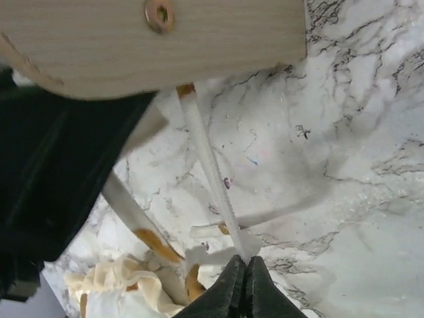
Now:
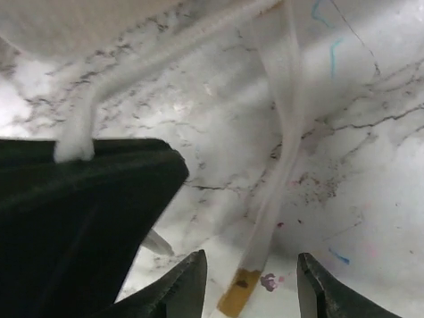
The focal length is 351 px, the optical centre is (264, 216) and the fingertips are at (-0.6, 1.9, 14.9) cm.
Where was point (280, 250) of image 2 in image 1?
[227, 162]
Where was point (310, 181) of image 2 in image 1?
[229, 117]
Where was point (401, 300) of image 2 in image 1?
[286, 185]
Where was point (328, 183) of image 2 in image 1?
[236, 117]
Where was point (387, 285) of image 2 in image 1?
[277, 175]
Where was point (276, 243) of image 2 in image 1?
[224, 157]
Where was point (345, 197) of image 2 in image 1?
[246, 124]
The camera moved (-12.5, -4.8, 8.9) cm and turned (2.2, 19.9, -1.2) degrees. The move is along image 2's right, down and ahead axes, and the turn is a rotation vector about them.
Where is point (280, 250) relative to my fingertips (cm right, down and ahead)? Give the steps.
In image 1: (227, 162)
Lens distortion: small
Corrected for the turn = (227, 162) rotated by (-2.2, -19.9, 1.2) degrees = (95, 169)
Parallax in x = 95 - 280 = -185 px
Pixels from centre = 95 - 264 = -169 px
Depth = (focal length * move right - pixels from centre * move ahead) / parallax = (351 * (-12.5) - (-169) * 8.9) / (-185) = (-4387.5 - (-1504.1)) / (-185) = -2883.4 / (-185) = 15.6 cm
Right of the camera = (x - centre x) * depth / focal length = (280 - 264) * 15.6 / 351 = 0.7 cm
Down from the camera = (y - centre y) * depth / focal length = (250 - 216) * 15.6 / 351 = 1.5 cm
From the fingertips = (right, down, depth) - fingertips = (0.7, 1.5, 15.6) - (-0.6, 1.9, 14.9) = (1.3, -0.4, 0.7) cm
Between the fingers? maybe
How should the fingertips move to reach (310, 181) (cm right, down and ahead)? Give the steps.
In image 1: (229, 117)
Lens distortion: small
Corrected for the turn = (229, 117) rotated by (-2.2, -19.9, 1.2) degrees = (99, 120)
Parallax in x = 99 - 310 = -211 px
Pixels from centre = 99 - 264 = -165 px
Depth = (focal length * move right - pixels from centre * move ahead) / parallax = (351 * (-12.5) - (-165) * 8.9) / (-211) = (-4387.5 - (-1468.5)) / (-211) = -2919 / (-211) = 13.8 cm
Right of the camera = (x - centre x) * depth / focal length = (310 - 264) * 13.8 / 351 = 1.8 cm
Down from the camera = (y - centre y) * depth / focal length = (181 - 216) * 13.8 / 351 = -1.4 cm
From the fingertips = (right, down, depth) - fingertips = (1.8, -1.4, 13.8) - (-0.6, 1.9, 14.9) = (2.4, -3.3, -1.1) cm
Between the fingers? no
